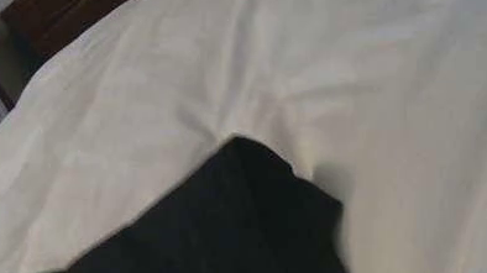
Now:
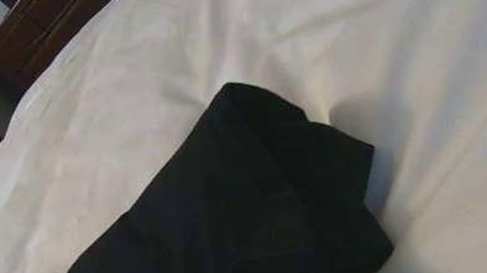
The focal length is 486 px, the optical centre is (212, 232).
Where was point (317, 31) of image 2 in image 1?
[320, 98]
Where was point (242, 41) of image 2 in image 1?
[256, 85]
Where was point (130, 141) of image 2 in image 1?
[140, 152]
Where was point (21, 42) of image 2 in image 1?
[46, 8]
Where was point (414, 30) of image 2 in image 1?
[393, 128]
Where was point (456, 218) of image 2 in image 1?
out of view
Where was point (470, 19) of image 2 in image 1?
[434, 135]
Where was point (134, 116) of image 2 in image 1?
[147, 129]
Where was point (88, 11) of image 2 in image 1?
out of view
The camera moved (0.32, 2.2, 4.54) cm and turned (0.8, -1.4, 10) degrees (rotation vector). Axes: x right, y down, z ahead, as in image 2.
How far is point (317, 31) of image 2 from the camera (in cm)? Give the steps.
Match in image 1: (320, 98)
Lens distortion: small
With the camera's turn undone = (320, 98) rotated by (-0.8, 1.4, -10) degrees = (308, 87)
Disparity in y = 87 − 31 = 56 px
Pixels from centre = 87 − 232 = -145 px
Depth = (focal length × move down − pixels from centre × move ahead) ÷ disparity = (486 × 2.2 − (-145) × 4.54) ÷ 56 = (1069.2 − (-658.3)) ÷ 56 = 1727.5 ÷ 56 = 30.8 cm
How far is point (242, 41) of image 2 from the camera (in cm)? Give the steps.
Match in image 1: (256, 85)
Lens distortion: small
With the camera's turn undone = (256, 85) rotated by (-0.8, 1.4, -10) degrees = (242, 86)
Disparity in y = 86 − 41 = 45 px
Pixels from centre = 86 − 232 = -146 px
Depth = (focal length × move down − pixels from centre × move ahead) ÷ disparity = (486 × 2.2 − (-146) × 4.54) ÷ 45 = (1069.2 − (-662.84)) ÷ 45 = 1732.04 ÷ 45 = 38.5 cm
